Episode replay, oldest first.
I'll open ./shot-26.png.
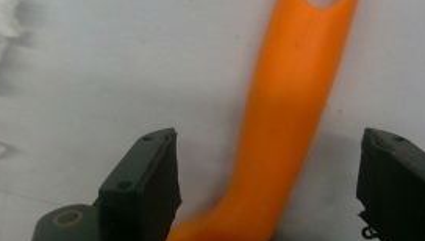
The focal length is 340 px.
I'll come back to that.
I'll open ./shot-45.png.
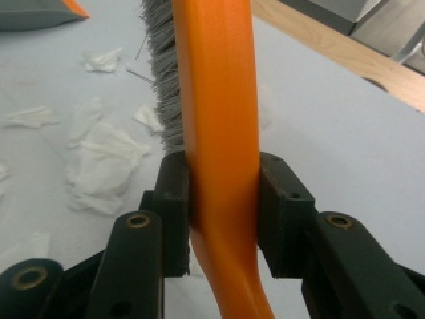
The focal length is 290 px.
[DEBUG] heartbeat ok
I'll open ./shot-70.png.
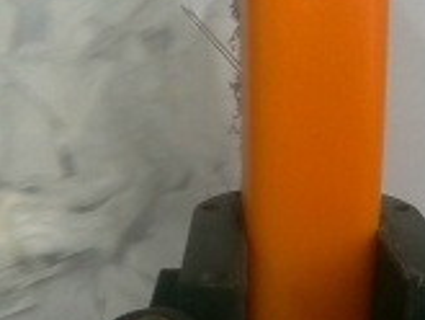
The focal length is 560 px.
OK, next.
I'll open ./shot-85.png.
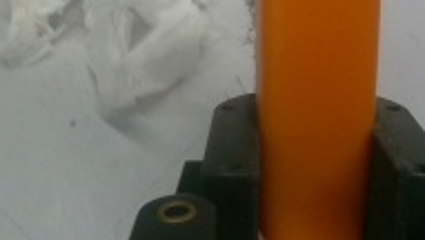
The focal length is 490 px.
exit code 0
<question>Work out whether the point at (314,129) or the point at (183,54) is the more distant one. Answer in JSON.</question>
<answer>{"answer": "point at (183,54)"}</answer>
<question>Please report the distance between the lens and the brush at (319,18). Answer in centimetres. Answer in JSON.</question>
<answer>{"answer_cm": 8.2}</answer>
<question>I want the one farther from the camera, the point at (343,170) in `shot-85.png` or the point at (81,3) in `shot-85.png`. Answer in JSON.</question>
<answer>{"answer": "point at (81,3) in `shot-85.png`"}</answer>
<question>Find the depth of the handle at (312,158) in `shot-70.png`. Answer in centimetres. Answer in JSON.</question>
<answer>{"answer_cm": 8.5}</answer>
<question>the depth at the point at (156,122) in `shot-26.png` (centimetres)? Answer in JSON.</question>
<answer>{"answer_cm": 12.1}</answer>
